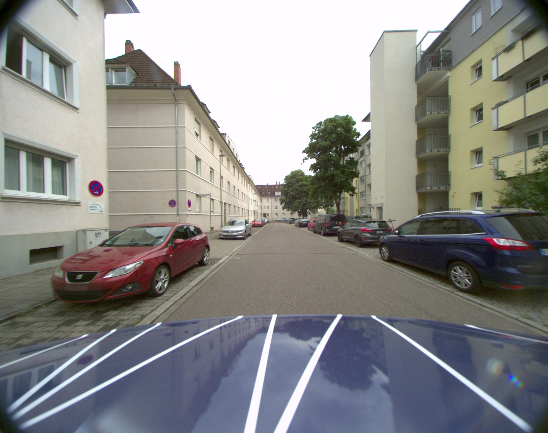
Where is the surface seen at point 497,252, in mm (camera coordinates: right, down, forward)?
(3878, 588, 3347)

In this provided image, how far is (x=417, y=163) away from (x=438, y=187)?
325cm

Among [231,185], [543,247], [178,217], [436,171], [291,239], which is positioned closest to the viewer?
[543,247]

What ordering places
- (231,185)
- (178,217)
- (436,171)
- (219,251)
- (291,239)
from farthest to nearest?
(231,185)
(436,171)
(291,239)
(178,217)
(219,251)

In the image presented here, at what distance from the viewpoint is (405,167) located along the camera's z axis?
15287mm

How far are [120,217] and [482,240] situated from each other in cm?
1746

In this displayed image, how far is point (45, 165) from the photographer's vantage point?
5.65 m

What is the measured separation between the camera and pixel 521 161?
372 inches

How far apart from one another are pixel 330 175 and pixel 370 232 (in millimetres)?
18910

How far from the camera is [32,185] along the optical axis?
5.56 m

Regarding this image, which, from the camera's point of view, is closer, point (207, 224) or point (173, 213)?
point (173, 213)

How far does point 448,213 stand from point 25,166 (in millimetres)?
20701

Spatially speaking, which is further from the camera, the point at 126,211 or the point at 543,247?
the point at 126,211

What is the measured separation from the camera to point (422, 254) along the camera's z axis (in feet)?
16.3

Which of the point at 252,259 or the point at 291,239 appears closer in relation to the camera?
the point at 252,259

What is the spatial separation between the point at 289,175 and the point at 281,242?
53507 mm

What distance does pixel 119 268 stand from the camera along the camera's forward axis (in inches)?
130

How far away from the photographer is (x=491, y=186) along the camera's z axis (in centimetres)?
1144

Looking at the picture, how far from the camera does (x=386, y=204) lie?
15.4 metres

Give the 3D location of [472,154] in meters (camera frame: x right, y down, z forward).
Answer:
(13.00, -4.20, 12.66)

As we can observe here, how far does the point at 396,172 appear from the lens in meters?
15.3

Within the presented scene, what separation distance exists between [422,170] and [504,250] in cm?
1673

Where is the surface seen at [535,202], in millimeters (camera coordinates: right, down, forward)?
(9149, -576, 6750)
